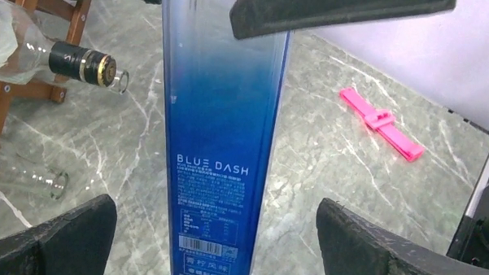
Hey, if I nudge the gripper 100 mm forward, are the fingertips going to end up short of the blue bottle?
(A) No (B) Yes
A
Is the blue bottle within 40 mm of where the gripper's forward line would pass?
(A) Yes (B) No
A
